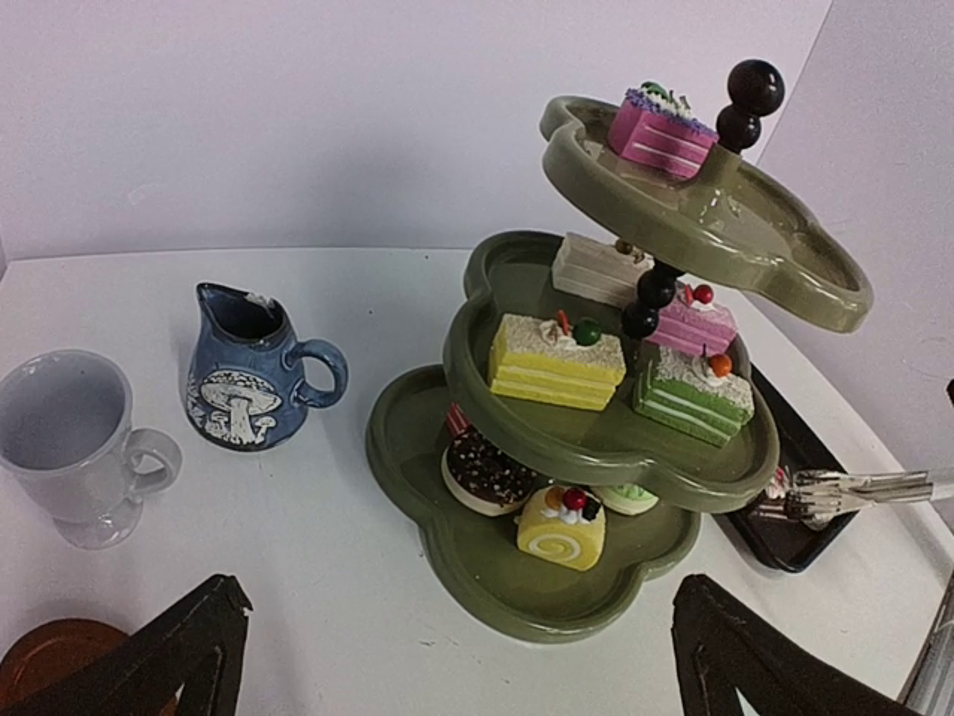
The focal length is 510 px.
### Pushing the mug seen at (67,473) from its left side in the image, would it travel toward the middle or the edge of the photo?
The middle

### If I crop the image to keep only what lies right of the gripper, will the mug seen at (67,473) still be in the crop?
No

